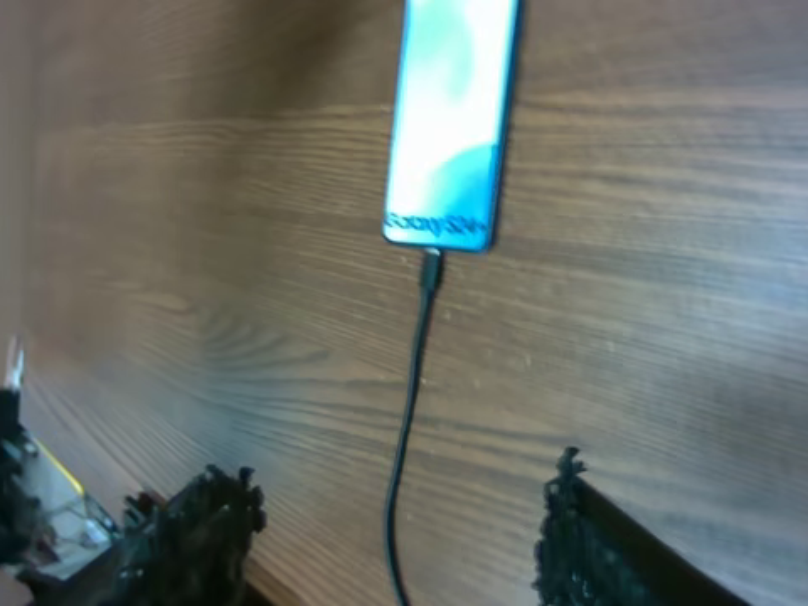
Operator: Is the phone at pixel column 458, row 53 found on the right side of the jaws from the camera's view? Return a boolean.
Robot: true
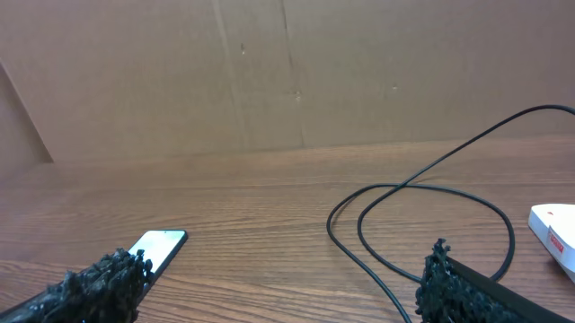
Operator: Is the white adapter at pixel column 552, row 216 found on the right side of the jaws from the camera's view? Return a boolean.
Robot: true
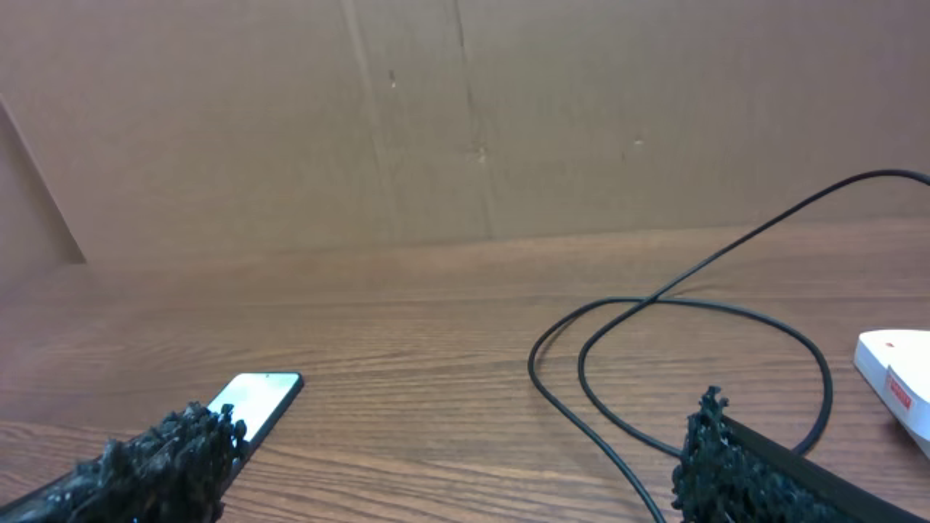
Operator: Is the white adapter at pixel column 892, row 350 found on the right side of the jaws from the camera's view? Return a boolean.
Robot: true
